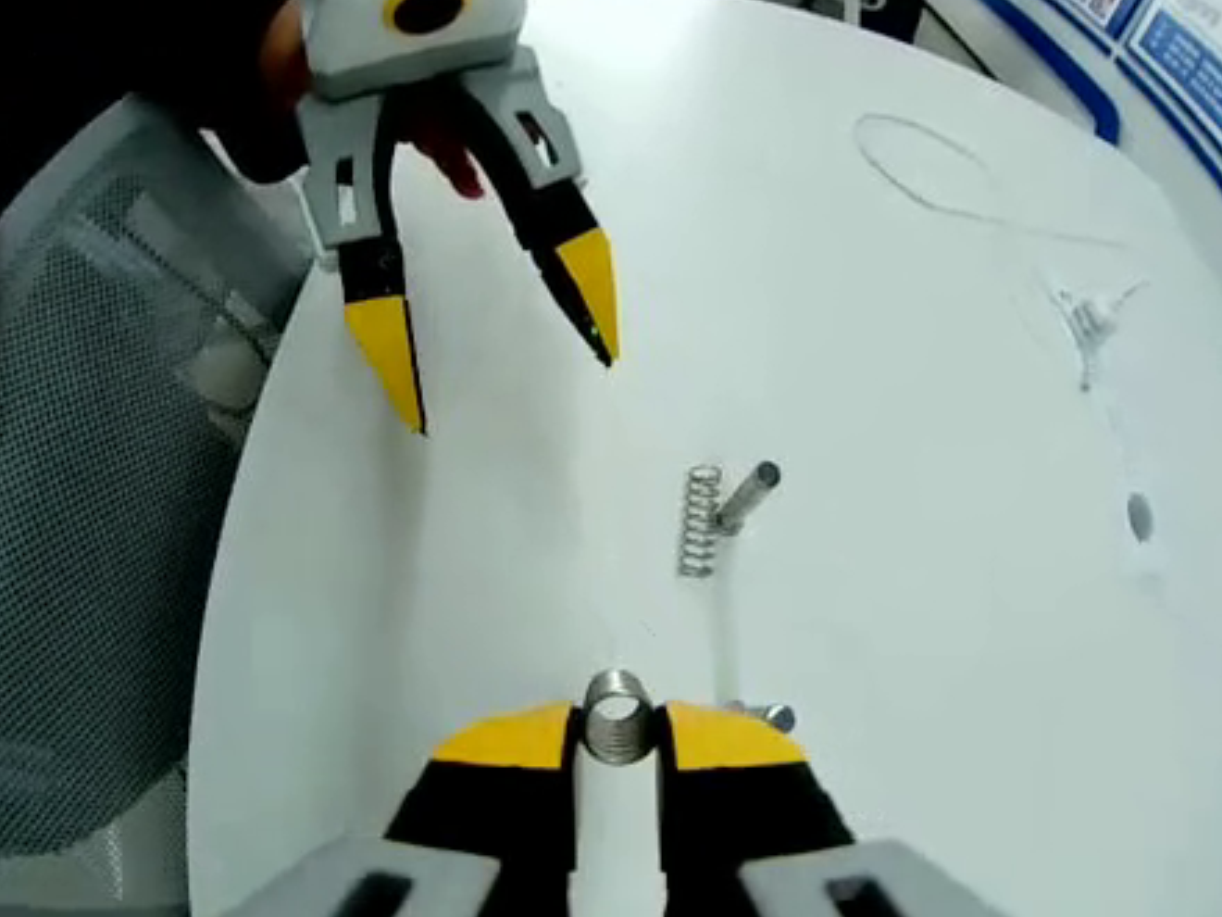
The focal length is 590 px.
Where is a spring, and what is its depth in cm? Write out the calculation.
Position in the image: (706, 479)
Edge pixels: (695, 577), (703, 466)
Size in the image = √((703 - 695)² + (577 - 466)²) = 111 px
Real size ≈ 5.2 cm
Depth = focal length × real size / size in the image = 590 × 5.2 / 111 = 27.6 cm
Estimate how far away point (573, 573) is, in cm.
25.3
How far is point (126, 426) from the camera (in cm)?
20.8
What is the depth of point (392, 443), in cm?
27.0
